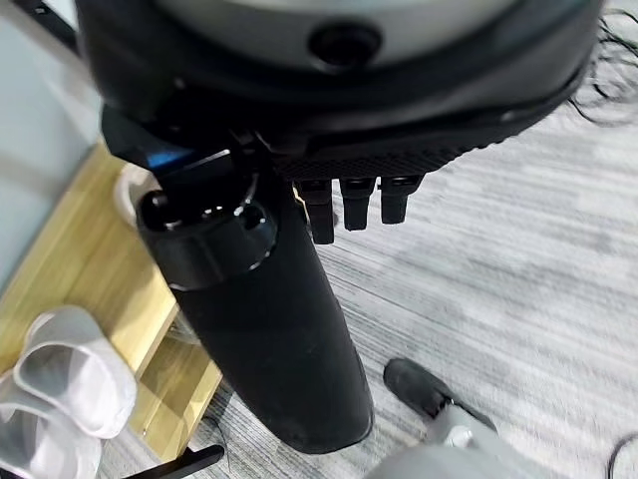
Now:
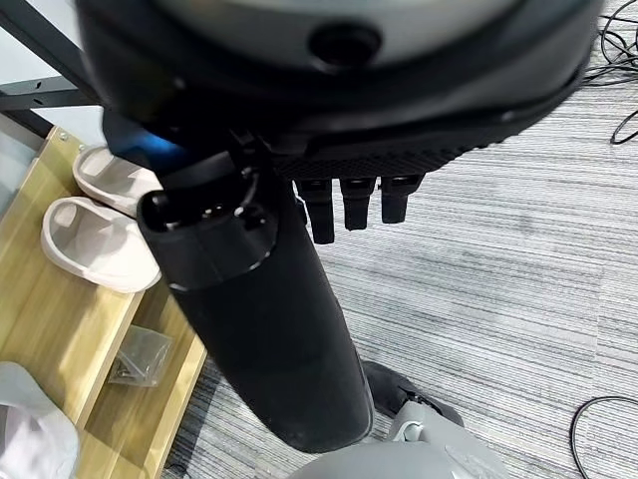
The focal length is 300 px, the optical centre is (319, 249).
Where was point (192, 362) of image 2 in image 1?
hidden
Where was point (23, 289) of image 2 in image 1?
[92, 239]
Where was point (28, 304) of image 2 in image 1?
[96, 254]
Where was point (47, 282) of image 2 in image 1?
[115, 235]
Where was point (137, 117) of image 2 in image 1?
on the gripper
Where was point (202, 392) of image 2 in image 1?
hidden
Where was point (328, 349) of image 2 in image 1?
on the gripper
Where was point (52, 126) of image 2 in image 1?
hidden
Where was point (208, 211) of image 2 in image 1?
on the gripper
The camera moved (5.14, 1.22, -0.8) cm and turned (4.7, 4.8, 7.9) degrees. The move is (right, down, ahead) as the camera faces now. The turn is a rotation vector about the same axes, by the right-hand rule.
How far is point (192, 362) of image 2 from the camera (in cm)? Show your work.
Same point in image 1: hidden, so can't triangulate
Depth by eye ≈ 56.8 cm
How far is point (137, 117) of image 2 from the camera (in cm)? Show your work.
Same point in image 1: it moves with the camera, so can't triangulate
Depth by eye ≈ 5.1 cm
